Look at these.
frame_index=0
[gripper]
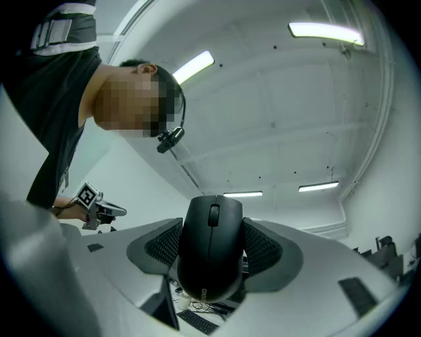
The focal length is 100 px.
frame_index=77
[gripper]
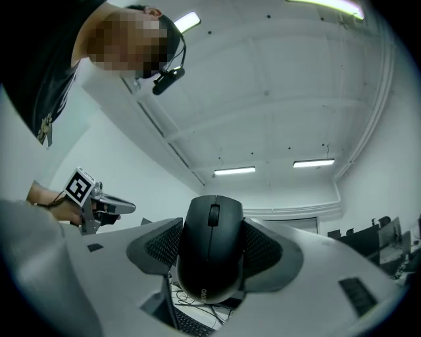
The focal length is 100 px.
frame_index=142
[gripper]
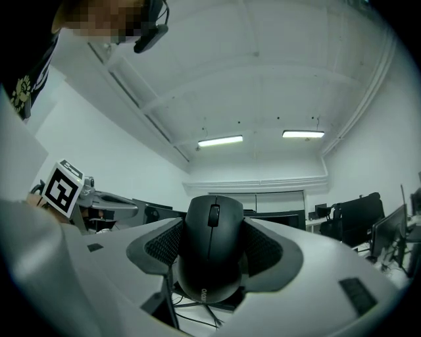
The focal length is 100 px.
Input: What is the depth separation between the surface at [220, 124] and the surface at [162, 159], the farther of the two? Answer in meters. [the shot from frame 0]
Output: 0.55
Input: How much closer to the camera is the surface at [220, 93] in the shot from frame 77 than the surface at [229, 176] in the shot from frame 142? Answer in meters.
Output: 1.86
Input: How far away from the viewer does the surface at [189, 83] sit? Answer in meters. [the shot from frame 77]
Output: 1.72
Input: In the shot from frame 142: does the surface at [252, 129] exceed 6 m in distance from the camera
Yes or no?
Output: no
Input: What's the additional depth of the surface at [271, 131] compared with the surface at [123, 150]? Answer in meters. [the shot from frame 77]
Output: 0.50
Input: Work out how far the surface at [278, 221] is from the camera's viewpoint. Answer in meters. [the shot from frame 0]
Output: 2.97
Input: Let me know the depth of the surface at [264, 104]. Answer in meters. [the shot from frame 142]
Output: 2.02
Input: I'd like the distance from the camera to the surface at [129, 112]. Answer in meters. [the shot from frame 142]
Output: 1.86
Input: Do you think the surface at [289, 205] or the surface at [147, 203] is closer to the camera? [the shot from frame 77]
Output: surface at [147, 203]
